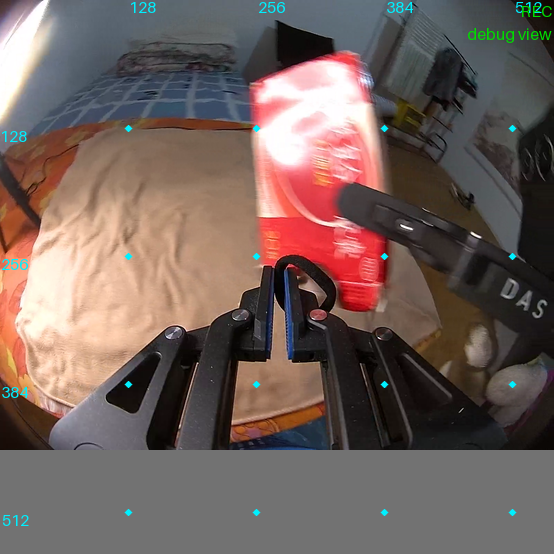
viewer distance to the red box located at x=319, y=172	4.5 inches
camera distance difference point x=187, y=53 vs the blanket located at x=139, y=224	24.1 inches
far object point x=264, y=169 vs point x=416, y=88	point x=416, y=88
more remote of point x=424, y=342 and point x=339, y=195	point x=424, y=342
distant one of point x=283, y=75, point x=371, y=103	point x=283, y=75
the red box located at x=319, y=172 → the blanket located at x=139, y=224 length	9.8 inches
